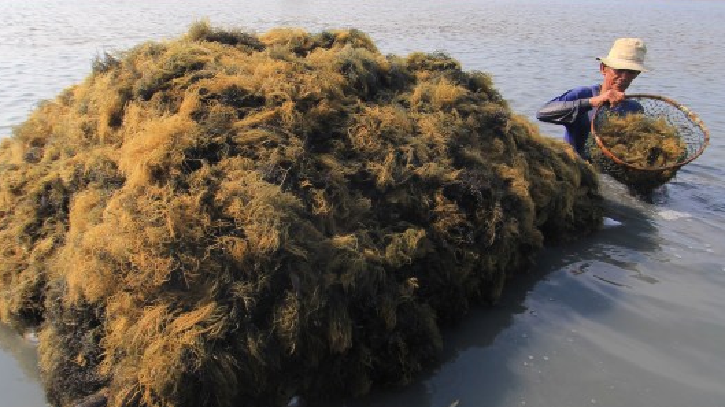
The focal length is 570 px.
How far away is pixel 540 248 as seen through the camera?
492cm

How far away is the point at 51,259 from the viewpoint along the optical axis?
369 cm

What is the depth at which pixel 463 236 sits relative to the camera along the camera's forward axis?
403 centimetres

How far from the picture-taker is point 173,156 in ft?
10.8

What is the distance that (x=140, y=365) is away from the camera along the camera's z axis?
2.70 metres

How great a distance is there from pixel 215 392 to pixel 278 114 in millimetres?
1903

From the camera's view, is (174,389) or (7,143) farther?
(7,143)

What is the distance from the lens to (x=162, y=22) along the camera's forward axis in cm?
2445

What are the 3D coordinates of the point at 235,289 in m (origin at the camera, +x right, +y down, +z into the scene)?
(-0.64, 0.44, 2.86)

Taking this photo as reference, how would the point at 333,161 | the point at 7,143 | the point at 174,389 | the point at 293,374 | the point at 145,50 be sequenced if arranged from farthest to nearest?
the point at 7,143, the point at 145,50, the point at 333,161, the point at 293,374, the point at 174,389

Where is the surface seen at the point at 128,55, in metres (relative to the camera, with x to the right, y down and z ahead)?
(-1.97, -1.24, 4.69)

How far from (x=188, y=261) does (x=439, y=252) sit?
1728mm

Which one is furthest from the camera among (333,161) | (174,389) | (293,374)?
(333,161)

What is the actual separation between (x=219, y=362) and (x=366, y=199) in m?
1.47

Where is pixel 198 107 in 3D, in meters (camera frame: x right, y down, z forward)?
(-1.08, -0.63, 3.70)

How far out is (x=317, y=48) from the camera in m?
5.11

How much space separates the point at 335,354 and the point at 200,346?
0.86m

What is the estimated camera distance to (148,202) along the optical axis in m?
3.10

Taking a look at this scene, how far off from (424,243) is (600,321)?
1491mm

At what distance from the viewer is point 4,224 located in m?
4.32

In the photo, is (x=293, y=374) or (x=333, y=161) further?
(x=333, y=161)

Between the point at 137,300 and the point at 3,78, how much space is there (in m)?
12.6
